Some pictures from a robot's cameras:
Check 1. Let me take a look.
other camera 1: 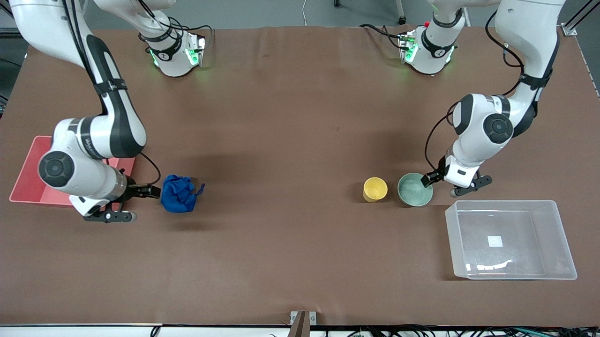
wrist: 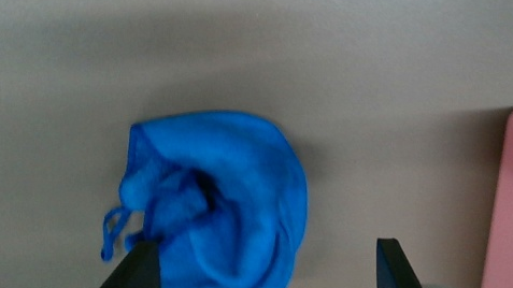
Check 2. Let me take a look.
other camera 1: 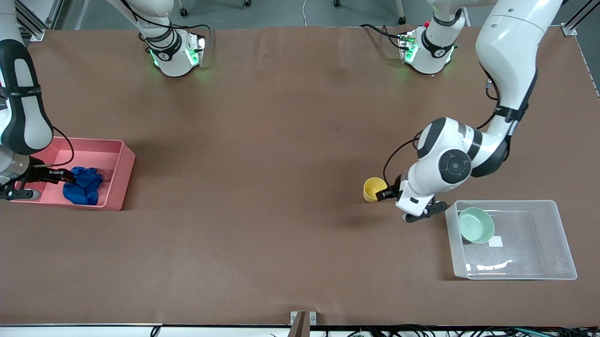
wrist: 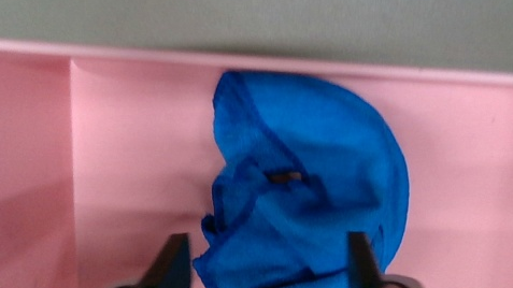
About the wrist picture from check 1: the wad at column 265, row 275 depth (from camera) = 10.1 inches
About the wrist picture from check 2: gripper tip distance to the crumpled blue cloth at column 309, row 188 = 3.2 inches
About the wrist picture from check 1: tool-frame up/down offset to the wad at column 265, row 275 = 2.4 inches down
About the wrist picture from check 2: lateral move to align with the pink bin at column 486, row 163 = 5.4 inches to the right
